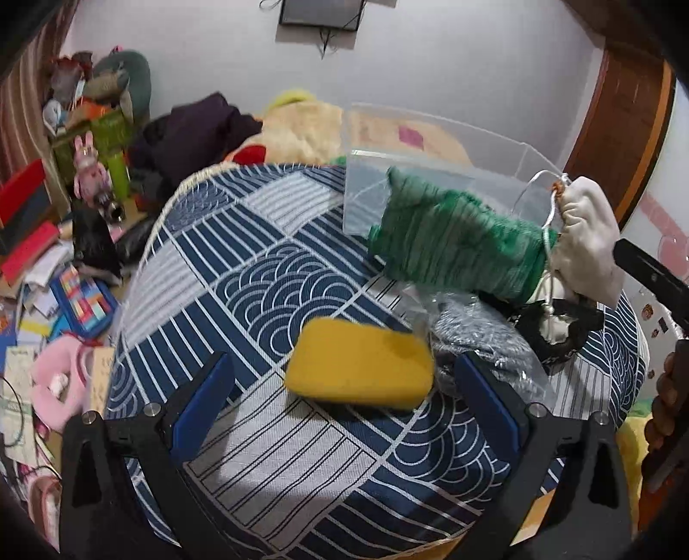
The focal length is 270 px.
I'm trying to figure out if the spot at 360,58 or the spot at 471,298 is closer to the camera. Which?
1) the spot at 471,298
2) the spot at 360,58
1) the spot at 471,298
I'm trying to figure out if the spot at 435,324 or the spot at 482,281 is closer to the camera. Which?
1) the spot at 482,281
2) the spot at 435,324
2) the spot at 435,324
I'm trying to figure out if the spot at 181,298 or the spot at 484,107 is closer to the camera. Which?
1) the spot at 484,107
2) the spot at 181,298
2) the spot at 181,298
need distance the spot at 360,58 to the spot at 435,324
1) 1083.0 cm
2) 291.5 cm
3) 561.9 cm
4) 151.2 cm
4) 151.2 cm
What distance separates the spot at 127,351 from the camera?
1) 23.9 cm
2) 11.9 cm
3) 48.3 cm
2) 11.9 cm
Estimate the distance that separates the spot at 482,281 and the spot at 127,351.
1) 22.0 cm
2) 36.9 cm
1) 22.0 cm
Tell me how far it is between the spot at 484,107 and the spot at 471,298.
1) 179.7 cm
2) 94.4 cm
1) 179.7 cm
